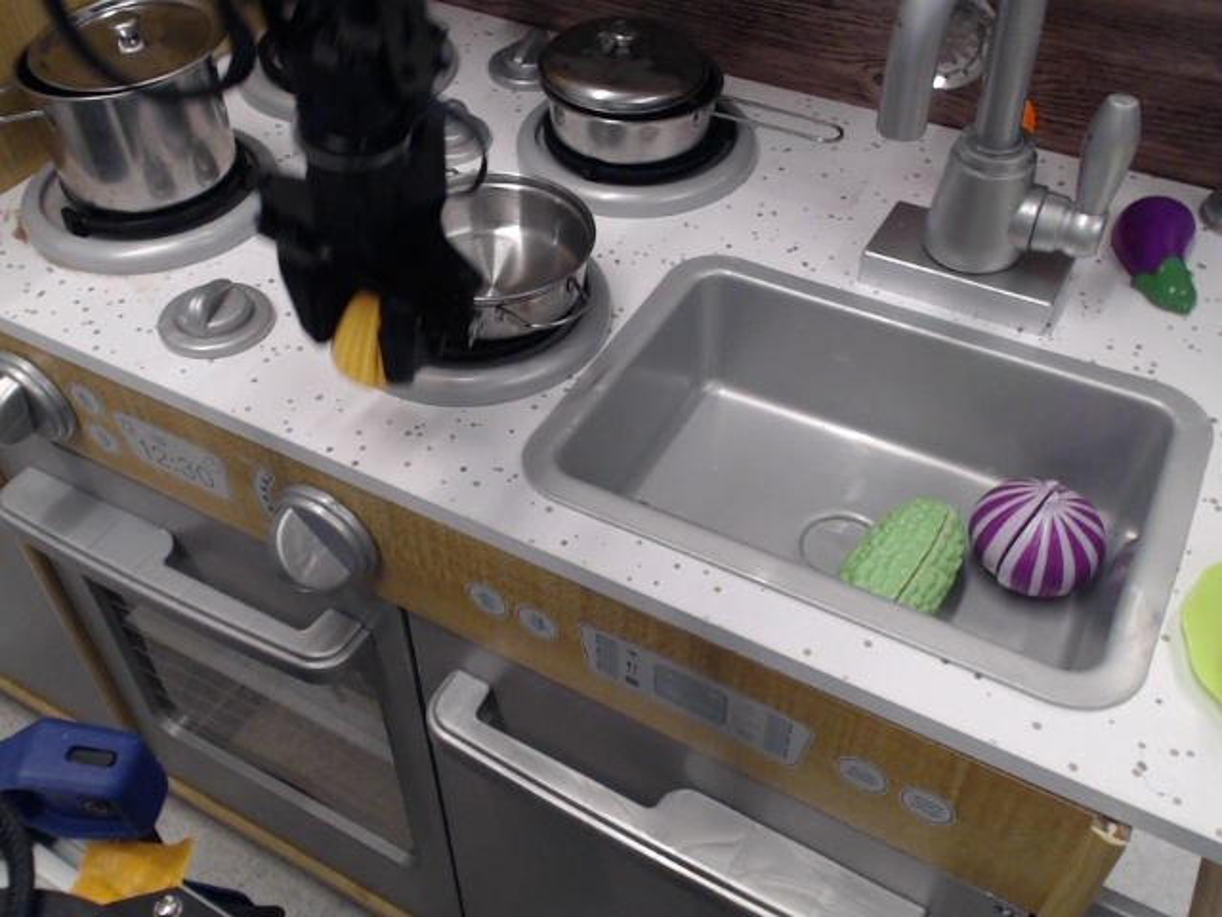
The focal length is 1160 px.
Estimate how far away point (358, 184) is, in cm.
39.6
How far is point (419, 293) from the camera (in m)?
0.430
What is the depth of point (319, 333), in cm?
47.7
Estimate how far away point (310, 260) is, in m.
0.446
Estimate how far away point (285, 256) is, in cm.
44.5
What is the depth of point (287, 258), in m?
0.445
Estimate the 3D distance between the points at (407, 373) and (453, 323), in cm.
3.7
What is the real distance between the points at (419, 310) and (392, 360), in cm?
3.5
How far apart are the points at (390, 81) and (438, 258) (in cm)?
6.9
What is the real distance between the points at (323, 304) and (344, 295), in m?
0.013
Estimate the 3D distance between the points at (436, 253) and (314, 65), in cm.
8.2
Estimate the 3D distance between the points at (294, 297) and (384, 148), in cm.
9.6
